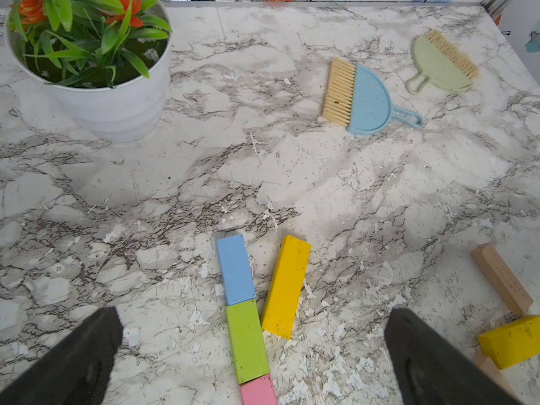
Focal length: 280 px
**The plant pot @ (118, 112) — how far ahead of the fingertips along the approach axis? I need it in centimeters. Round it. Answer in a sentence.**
The approach-axis offset between the TCP and the plant pot @ (118, 112) is 18cm.

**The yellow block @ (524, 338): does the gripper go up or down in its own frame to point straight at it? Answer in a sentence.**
In gripper coordinates, the vertical direction toward the yellow block @ (524, 338) is down.

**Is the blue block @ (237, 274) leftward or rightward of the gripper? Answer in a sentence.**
To grasp the blue block @ (237, 274), the jaws have to slide left.

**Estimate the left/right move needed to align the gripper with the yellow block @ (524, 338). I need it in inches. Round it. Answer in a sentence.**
For the fingers to line up with the yellow block @ (524, 338), the hand should shift 12in to the right.

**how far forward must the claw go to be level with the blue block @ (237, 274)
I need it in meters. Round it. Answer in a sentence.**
The forward offset of the blue block @ (237, 274) from the gripper's fingertips along the tool axis is 0.14m.

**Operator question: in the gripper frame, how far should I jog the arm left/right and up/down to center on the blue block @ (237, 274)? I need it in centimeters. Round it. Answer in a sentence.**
The alignment correction needed for the blue block @ (237, 274) in the gripper's own frame is 1cm to the left and 13cm down.

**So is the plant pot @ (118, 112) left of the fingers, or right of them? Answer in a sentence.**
The side of the gripper that the plant pot @ (118, 112) is on is the left.

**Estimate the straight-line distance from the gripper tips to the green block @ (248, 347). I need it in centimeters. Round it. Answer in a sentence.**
Distance from the claw tips to the green block @ (248, 347) is estimated at 19cm.

